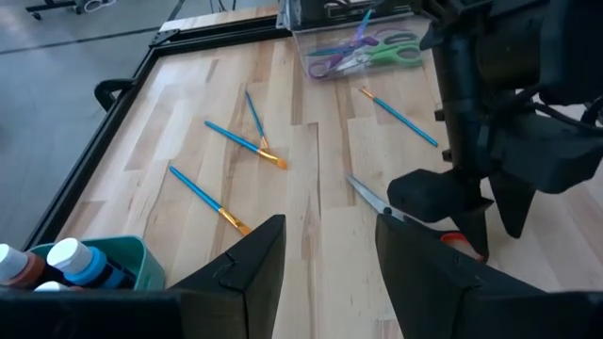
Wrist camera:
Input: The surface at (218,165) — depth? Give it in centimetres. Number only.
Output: 45
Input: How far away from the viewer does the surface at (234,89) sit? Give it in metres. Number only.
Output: 0.56
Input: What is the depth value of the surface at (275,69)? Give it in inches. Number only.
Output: 23
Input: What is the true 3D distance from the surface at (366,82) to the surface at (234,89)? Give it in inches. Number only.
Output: 9
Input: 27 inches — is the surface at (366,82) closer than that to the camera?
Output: yes
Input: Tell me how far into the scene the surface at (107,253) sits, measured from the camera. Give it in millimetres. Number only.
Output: 332
